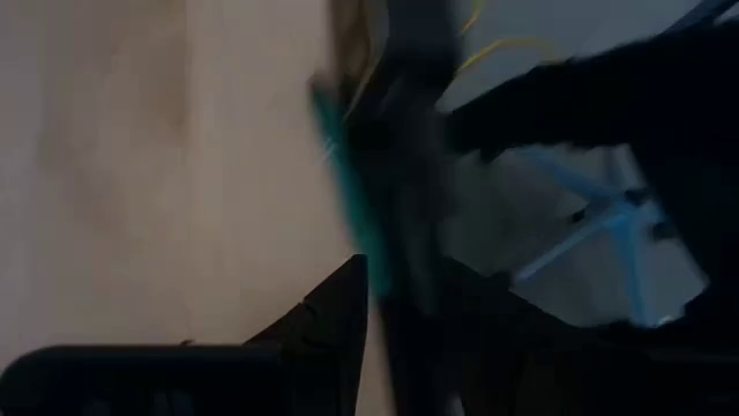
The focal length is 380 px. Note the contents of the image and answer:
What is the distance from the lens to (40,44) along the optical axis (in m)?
0.135

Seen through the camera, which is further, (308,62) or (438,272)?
(308,62)

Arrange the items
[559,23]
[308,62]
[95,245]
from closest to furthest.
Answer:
[95,245] → [308,62] → [559,23]

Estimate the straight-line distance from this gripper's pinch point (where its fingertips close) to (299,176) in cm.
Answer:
6.1

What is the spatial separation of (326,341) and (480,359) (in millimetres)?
32

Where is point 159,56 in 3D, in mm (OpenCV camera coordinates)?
(-83, -60, 144)

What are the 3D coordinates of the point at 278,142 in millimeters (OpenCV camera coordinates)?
(-36, -27, 146)

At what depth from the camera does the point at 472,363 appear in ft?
0.250

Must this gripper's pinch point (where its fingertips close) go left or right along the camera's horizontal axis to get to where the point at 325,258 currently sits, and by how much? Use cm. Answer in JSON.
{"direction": "left", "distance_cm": 2.7}

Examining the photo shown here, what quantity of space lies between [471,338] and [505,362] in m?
0.014

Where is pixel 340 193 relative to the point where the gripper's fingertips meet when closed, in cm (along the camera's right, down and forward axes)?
(-2.2, -2.6, 3.4)

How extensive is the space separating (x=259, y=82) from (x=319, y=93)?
0.080 ft

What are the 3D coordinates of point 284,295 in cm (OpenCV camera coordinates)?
(-3.1, 2.9, 13.1)

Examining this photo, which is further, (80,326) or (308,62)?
(308,62)

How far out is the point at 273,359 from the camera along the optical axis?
3.5cm

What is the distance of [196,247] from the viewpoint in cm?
12.8

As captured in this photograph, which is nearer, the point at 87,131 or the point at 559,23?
the point at 87,131

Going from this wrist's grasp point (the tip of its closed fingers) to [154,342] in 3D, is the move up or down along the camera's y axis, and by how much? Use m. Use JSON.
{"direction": "down", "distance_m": 0.023}

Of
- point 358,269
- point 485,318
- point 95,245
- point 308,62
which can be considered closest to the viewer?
point 485,318

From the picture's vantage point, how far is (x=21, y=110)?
0.417ft

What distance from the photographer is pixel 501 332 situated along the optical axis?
0.064 m

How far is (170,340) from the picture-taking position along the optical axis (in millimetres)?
119

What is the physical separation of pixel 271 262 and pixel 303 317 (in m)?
0.068

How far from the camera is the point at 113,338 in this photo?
0.379 ft

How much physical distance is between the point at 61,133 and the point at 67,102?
0.012m

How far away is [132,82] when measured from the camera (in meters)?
0.139
